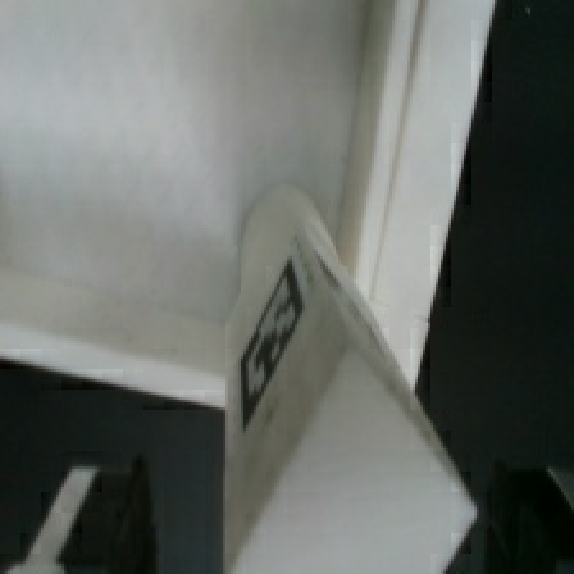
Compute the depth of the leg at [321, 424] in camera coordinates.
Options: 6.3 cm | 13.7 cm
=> 6.3 cm
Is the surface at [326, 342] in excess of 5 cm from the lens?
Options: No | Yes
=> Yes
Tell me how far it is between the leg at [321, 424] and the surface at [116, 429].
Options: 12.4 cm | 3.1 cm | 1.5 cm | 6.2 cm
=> 12.4 cm
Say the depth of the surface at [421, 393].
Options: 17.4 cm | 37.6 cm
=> 17.4 cm
